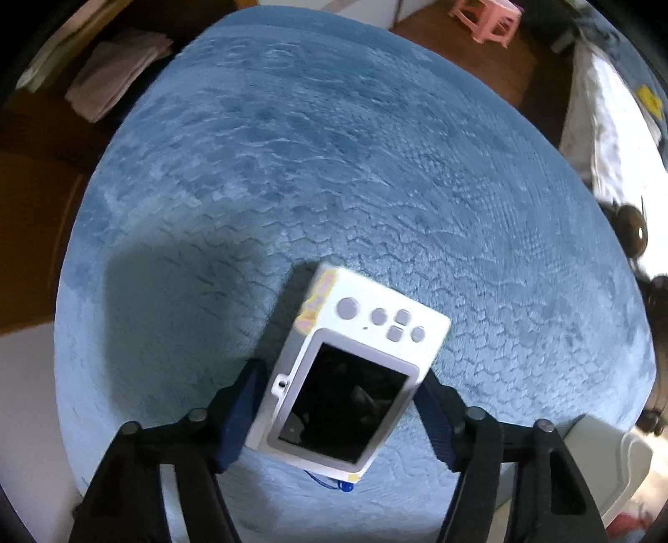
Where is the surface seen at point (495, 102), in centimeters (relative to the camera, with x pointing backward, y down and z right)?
(-11.0, -12.8, 10.5)

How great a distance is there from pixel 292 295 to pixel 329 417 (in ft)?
0.18

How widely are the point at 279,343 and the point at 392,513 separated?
14.6 centimetres

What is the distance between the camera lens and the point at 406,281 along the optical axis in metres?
0.12

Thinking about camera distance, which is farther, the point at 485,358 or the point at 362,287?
the point at 485,358

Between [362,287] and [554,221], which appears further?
[554,221]

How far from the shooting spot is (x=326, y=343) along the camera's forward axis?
0.09 metres

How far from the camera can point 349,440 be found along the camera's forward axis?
9.3 cm

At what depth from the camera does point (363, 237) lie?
4.46 inches

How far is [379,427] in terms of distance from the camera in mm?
92

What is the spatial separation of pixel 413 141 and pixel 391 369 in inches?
4.21

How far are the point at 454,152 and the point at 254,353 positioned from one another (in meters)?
0.14

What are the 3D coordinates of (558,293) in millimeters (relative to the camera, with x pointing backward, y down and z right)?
(-125, -1, 147)

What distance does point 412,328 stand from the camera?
8.8 cm

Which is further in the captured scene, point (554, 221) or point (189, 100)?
point (554, 221)

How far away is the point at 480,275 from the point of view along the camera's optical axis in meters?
0.12

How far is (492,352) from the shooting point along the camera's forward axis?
4.82 inches
